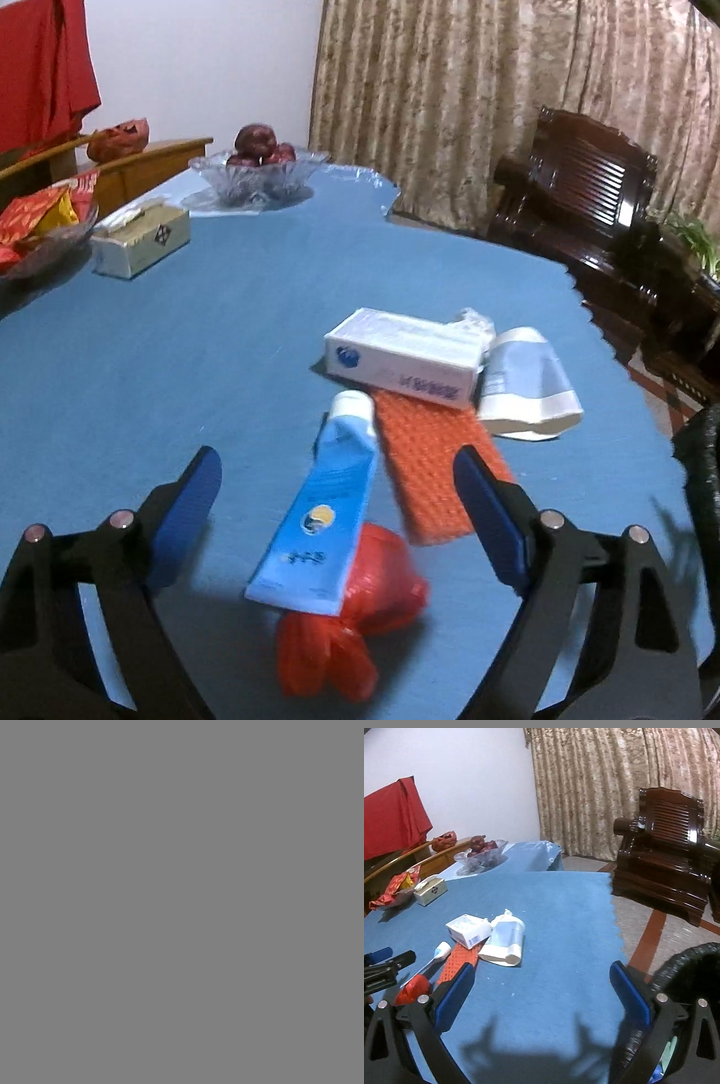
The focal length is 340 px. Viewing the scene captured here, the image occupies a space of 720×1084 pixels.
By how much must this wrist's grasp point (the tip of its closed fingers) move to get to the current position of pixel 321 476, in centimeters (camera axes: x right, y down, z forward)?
(-1.2, 2.5, 4.1)

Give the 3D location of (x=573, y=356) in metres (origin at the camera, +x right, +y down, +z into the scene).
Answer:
(0.230, -0.004, 0.315)

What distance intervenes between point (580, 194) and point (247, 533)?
191.4 cm

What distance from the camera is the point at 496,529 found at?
0.254 feet

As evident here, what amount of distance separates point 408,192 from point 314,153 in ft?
5.50

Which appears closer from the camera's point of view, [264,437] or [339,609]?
[339,609]

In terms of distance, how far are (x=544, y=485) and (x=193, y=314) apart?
32.7 centimetres

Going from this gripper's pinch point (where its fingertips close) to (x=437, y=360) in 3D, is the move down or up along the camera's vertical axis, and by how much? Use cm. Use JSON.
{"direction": "up", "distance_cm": 3.6}

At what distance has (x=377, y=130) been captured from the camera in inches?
73.94

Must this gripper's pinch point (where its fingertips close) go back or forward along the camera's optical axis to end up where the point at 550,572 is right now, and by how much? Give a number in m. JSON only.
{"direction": "back", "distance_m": 0.077}

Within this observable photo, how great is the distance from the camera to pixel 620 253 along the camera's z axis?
50.80 inches

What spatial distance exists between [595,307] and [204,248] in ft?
4.31

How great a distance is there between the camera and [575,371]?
295mm

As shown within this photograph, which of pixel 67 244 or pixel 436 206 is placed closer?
pixel 67 244

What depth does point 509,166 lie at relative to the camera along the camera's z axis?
103.5 cm

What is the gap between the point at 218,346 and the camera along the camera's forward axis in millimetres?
265

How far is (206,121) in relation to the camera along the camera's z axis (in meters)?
1.35

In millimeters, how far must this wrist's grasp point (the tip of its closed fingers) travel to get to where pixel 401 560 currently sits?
58

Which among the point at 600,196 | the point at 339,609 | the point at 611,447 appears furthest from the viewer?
the point at 600,196

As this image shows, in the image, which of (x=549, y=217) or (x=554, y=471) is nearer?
(x=554, y=471)

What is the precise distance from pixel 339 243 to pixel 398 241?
0.269 feet

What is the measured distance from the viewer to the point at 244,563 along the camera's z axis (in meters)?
0.14

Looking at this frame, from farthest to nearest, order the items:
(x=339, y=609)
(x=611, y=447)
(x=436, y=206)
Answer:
(x=436, y=206), (x=611, y=447), (x=339, y=609)

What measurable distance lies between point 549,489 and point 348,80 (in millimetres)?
2519

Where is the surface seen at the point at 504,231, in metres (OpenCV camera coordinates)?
(0.562, -0.492, 1.162)

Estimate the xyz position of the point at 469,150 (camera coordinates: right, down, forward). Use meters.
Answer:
(0.688, -1.275, 1.723)

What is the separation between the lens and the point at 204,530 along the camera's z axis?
15.4 cm
